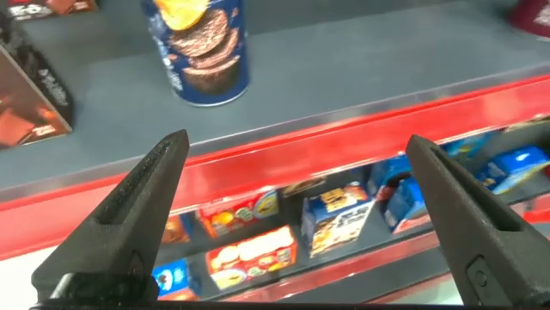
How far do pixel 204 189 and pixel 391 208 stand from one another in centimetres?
47.8

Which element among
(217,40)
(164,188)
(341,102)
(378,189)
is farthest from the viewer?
(378,189)

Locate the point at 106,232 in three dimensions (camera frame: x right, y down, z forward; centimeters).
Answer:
(-4.6, 2.0, 7.5)

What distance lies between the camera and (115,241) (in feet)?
0.240

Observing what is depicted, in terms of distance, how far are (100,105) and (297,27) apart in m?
0.208

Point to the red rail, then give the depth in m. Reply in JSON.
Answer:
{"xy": [481, 108], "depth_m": 0.247}

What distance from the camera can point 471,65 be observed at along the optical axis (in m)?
0.258

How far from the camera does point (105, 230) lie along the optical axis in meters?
0.076

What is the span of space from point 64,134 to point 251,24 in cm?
20.8

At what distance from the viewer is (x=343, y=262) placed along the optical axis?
0.563 m

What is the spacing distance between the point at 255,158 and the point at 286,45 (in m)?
0.137

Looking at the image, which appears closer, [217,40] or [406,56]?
[217,40]

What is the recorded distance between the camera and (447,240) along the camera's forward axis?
0.316 ft

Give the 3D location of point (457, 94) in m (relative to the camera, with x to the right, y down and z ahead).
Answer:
(0.160, -0.056, 0.244)

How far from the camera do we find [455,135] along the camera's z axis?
0.829 feet

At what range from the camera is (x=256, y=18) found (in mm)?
314

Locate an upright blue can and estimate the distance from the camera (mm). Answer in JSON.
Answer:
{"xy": [202, 52], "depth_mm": 189}

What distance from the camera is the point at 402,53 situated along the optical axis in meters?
0.270

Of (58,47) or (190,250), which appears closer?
(58,47)
